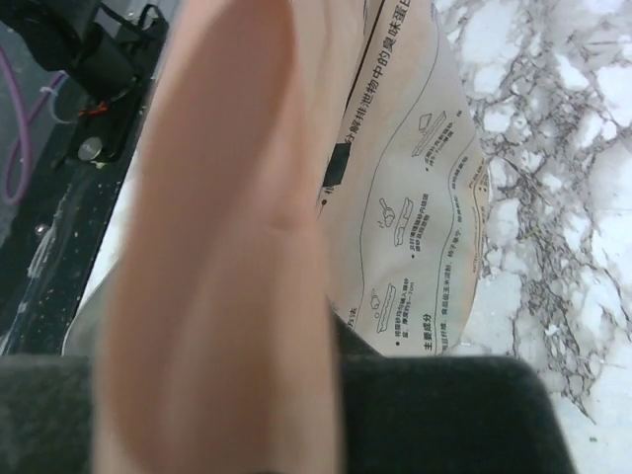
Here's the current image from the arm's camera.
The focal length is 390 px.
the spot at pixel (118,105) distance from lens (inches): 17.1
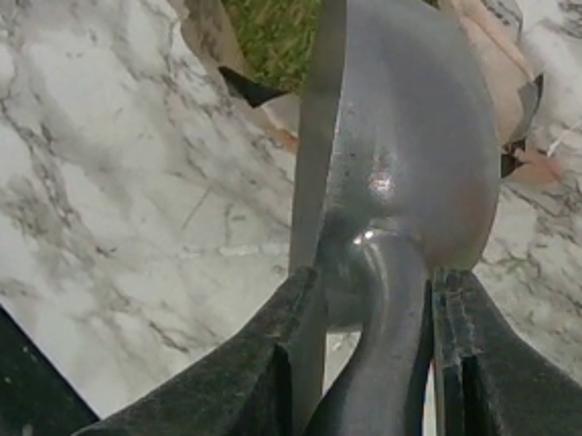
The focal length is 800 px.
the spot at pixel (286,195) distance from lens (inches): 19.0
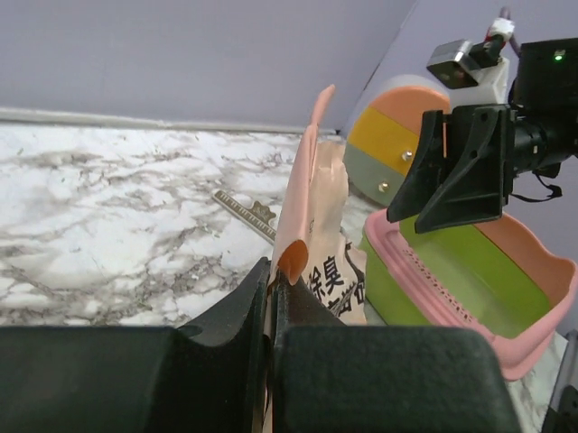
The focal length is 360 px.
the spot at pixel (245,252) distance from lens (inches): 19.0
